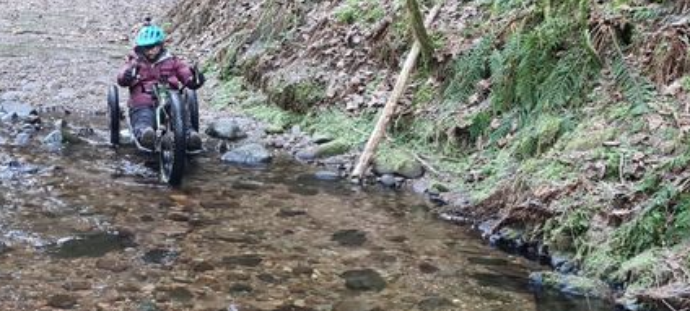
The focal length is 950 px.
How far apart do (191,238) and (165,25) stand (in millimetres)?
9032

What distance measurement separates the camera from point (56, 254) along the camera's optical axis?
6452 millimetres

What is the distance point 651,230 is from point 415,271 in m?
1.51

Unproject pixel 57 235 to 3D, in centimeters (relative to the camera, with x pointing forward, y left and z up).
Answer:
(690, 214, -59)

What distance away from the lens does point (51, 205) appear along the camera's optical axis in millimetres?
7677

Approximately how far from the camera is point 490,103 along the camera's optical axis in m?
9.10

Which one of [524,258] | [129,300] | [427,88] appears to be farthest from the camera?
[427,88]

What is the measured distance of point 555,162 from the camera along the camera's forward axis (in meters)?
7.69

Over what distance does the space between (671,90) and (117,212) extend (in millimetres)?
4410

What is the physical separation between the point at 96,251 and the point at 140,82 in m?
2.73

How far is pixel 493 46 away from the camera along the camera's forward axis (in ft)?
31.3

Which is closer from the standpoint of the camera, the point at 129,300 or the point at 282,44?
the point at 129,300

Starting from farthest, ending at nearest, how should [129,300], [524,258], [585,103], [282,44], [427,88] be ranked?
[282,44] → [427,88] → [585,103] → [524,258] → [129,300]

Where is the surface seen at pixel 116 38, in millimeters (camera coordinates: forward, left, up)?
(15134, 3680, 1901)

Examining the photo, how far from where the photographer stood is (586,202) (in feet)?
23.2

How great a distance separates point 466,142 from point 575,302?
3028 millimetres

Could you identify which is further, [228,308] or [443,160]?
[443,160]

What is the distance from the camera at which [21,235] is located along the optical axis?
269 inches

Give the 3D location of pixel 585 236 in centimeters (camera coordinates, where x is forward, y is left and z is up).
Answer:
(690, -161, -57)

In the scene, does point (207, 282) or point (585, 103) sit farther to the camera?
point (585, 103)

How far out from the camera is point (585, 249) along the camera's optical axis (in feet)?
22.3

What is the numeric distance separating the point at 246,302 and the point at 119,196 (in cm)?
269

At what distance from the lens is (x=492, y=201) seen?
795cm
